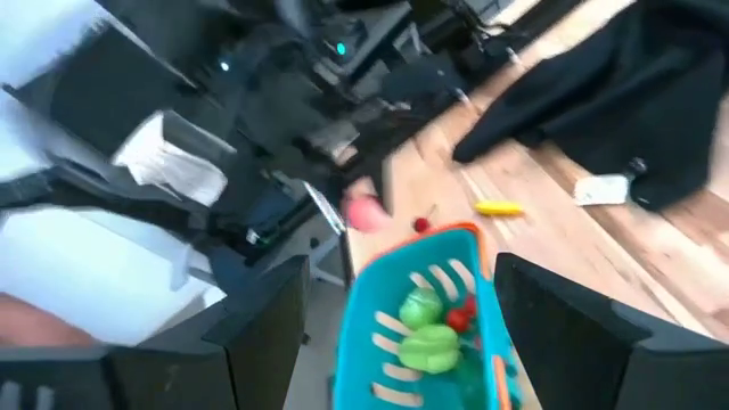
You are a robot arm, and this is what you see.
Q: Verify: the point at (490, 185) has smaller depth from the camera than the point at (690, 179). Yes or no?
A: no
Q: What depth does the camera see the point at (500, 334) at? Reply in plain English.
A: From where the picture was taken, the point at (500, 334) is about 302 millimetres away.
Q: From where the camera sits, does the point at (66, 98) lie nearer than the point at (144, 146)? Yes or no?
A: no
Q: depth of the point at (453, 70)
Reply in plain English.
A: Measured from the camera, the point at (453, 70) is 701 millimetres away.
Q: please estimate depth for the point at (10, 262)
Reply in plain English.
A: From where the picture was taken, the point at (10, 262) is about 2633 millimetres away.
Q: Say how far the point at (10, 262) is from the point at (453, 70). Reply in plain English.
A: A string stretched from the point at (10, 262) to the point at (453, 70) would measure 3429 millimetres.
